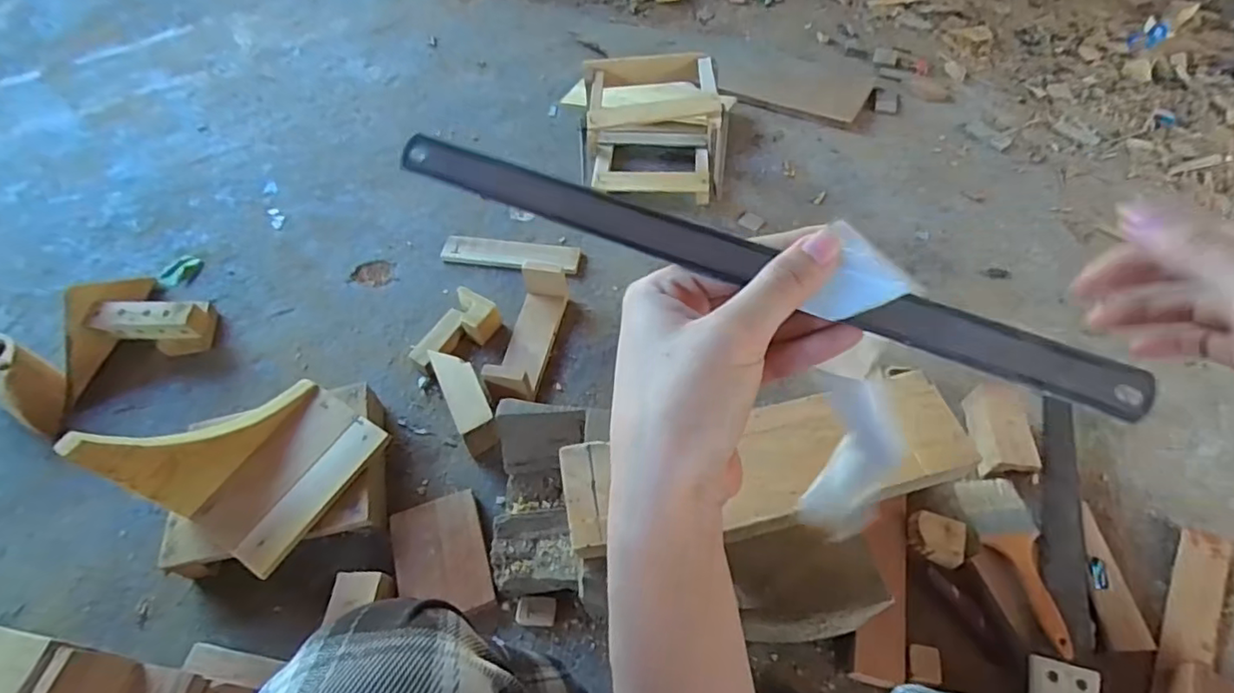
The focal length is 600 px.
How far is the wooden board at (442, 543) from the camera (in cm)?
72.2
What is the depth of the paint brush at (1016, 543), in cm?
67.0
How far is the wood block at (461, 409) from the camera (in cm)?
82.3
